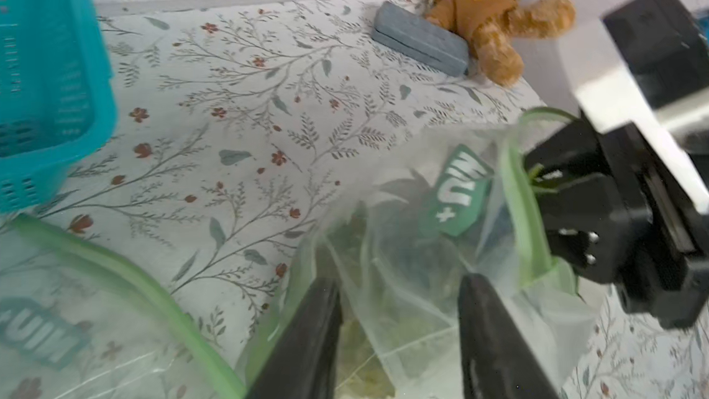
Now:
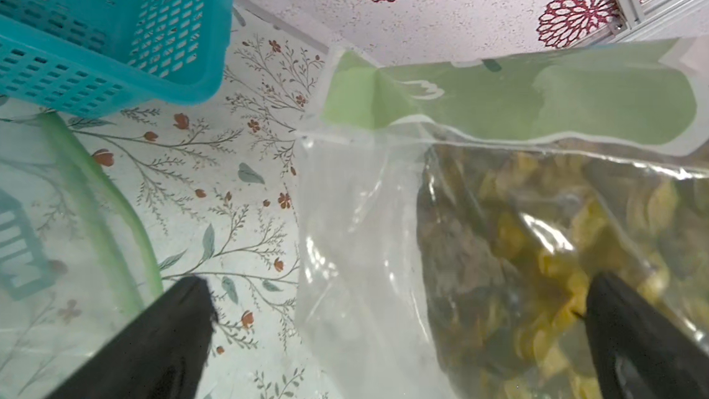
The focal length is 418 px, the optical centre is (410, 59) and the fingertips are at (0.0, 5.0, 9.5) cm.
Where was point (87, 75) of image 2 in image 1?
out of view
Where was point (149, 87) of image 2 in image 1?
[65, 156]
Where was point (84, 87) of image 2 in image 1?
[3, 195]
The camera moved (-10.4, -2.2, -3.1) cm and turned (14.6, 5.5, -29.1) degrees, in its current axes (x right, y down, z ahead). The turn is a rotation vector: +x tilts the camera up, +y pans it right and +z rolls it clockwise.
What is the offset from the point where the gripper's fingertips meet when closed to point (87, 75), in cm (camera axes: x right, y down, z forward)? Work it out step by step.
In image 1: out of view, so can't triangulate
Depth by eye: about 25.3 cm
Right of the camera = (x - centre x) * depth / focal length = (87 - 410) * 25.3 / 418 = -19.6 cm
Down from the camera = (y - centre y) * depth / focal length = (75 - 59) * 25.3 / 418 = 1.0 cm
From the fingertips = (right, down, depth) - fingertips = (-19.6, 1.0, 25.3) - (0.0, 5.0, 9.5) = (-19.6, -4.0, 15.8) cm
Between the fingers? no
